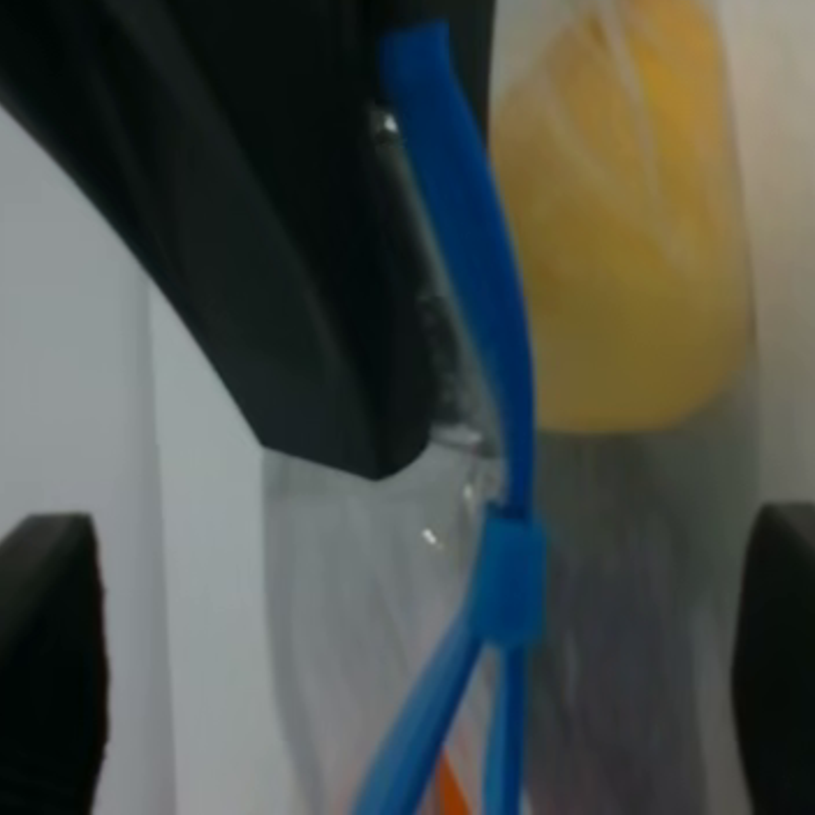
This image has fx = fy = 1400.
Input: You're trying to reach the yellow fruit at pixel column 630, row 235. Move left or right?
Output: Right
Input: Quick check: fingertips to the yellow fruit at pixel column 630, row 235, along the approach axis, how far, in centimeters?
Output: 12 cm
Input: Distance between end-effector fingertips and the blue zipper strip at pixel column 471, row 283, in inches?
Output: 1 in
